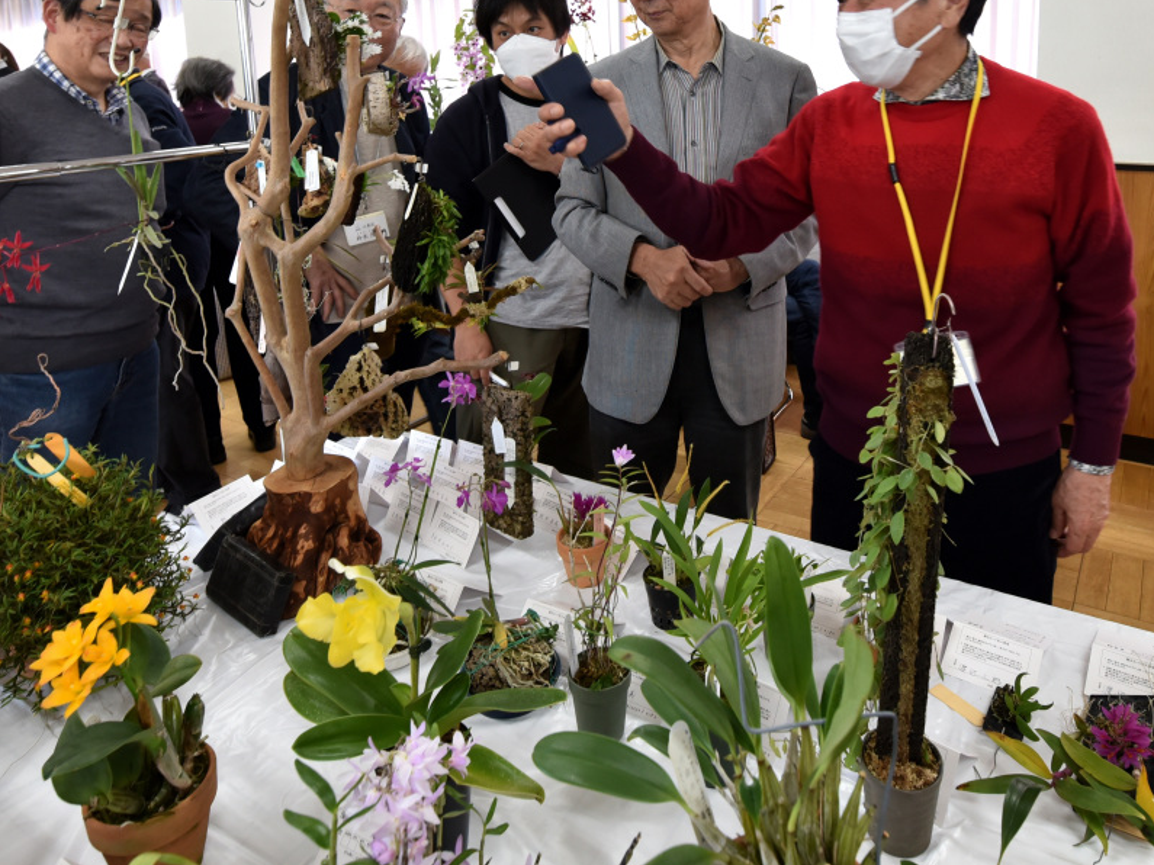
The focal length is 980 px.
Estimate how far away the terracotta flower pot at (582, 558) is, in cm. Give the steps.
Endpoints: (594, 530), (594, 586)
Actual span ≈ 7.3 cm
Span in the image = 586 - 530 = 56 px
Distance = focal length * actual span / span in the image = 980 * 7.3 / 56 = 127.8 cm
